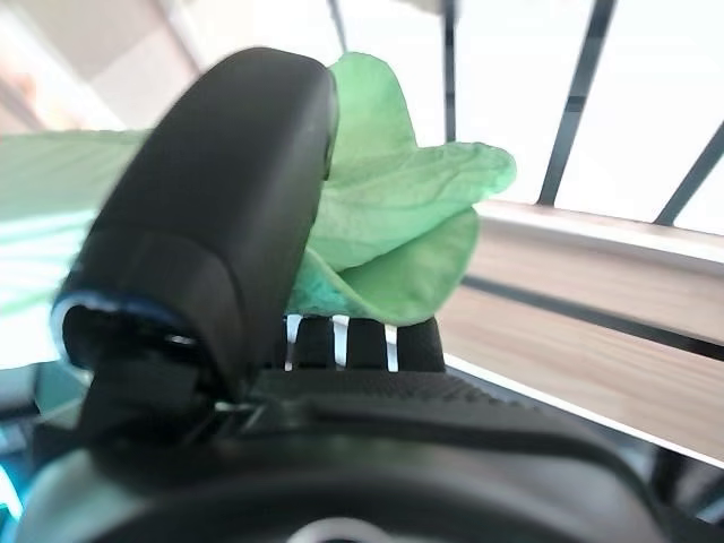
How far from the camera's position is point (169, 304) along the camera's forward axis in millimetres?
50

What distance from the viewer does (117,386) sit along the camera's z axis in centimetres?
5.3

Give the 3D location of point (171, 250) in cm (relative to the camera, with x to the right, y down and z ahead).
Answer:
(-2.5, -0.3, 5.3)

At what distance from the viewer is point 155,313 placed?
5.0 centimetres

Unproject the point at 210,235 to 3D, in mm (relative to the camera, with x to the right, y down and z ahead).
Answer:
(-20, -6, 55)

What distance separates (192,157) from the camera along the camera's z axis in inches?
2.38

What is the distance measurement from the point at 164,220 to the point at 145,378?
2.5cm

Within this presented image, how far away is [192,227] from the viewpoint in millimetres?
55

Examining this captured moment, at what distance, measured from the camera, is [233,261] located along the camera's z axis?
56mm

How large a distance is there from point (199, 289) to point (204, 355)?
11 millimetres

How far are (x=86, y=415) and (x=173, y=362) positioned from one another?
1.4cm

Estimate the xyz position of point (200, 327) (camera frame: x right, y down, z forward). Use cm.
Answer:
(-2.0, 0.8, 5.2)

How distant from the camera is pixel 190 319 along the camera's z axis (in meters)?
0.051

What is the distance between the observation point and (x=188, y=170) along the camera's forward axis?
0.194 feet

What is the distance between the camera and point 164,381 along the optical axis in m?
0.054
